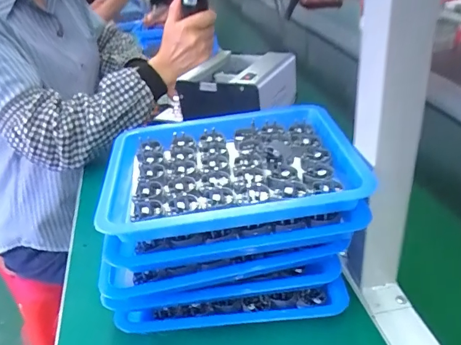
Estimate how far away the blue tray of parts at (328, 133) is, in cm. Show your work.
Edge pixels: (93, 218), (375, 177)
Real size ≈ 26.1 cm
Size in the image = √((375 - 93)² + (218 - 177)²) = 285 px
Focal length ≈ 430 px
Distance from the camera = focal length × real size / size in the image = 430 × 26.1 / 285 = 39.4 cm
